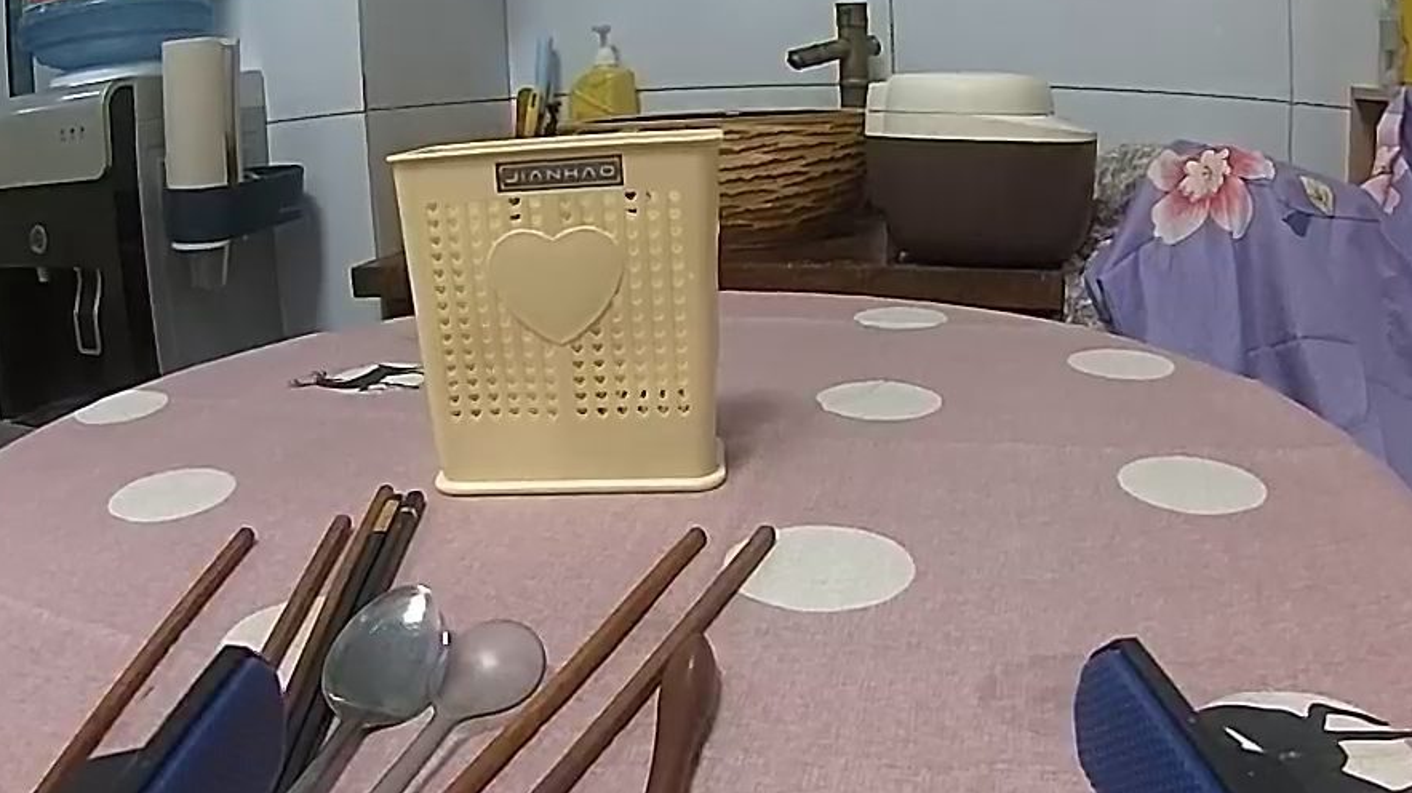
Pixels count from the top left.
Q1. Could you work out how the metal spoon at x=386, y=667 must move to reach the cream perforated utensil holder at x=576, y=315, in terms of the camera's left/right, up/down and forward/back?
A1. 46 millimetres to the right / 114 millimetres up / 133 millimetres forward

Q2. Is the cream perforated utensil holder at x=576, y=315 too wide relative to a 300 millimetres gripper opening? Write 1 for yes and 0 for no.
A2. 0

